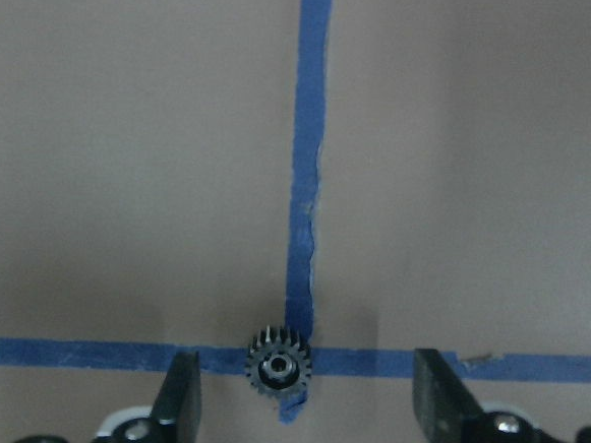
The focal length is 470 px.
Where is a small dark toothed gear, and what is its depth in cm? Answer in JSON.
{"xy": [278, 364], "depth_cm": 15.7}
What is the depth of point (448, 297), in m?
0.16
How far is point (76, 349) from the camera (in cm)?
16.2
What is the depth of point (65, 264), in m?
0.16
